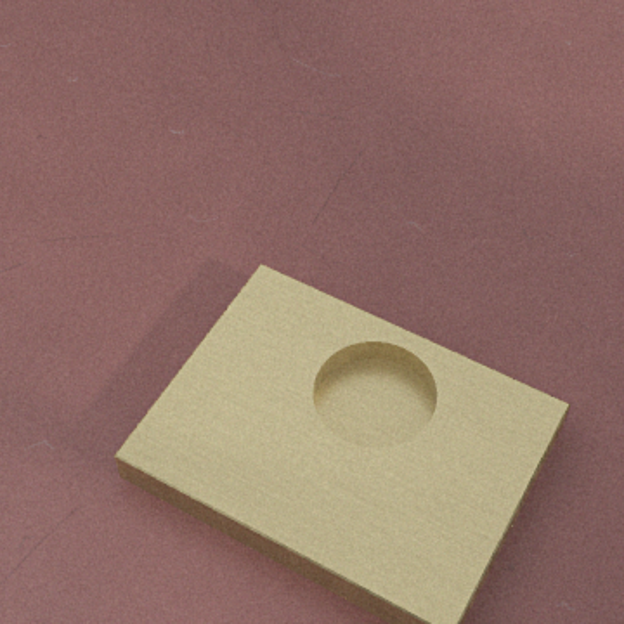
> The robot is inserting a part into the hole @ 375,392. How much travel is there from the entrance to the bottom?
0.009 metres
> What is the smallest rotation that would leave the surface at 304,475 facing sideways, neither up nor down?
90°
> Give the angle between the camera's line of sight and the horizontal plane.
54°
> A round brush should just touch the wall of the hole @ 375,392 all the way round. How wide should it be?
0.033 metres
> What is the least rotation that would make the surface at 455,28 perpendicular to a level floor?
90°
